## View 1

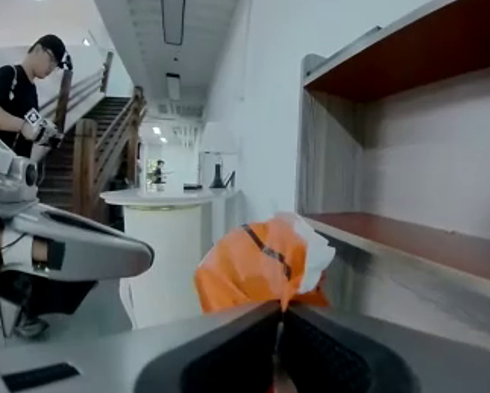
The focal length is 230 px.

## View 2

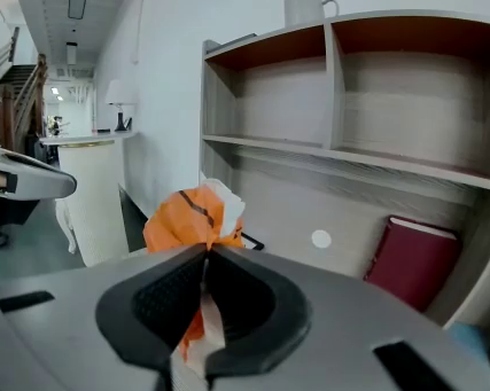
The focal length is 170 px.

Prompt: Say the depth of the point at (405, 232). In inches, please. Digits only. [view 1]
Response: 8.6

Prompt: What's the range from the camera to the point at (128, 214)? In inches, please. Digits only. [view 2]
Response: 56.3

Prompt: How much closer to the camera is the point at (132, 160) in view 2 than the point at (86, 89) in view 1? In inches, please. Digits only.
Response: 99.7

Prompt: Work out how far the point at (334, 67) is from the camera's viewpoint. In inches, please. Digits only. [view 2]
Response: 8.5

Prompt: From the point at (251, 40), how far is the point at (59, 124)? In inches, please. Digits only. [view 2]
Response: 182.1

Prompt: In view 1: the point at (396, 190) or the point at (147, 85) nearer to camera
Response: point at (396, 190)

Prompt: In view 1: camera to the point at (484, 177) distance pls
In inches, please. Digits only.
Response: 6.7

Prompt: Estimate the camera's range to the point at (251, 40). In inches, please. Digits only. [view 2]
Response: 10.5

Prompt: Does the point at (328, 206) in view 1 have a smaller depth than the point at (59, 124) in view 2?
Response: yes

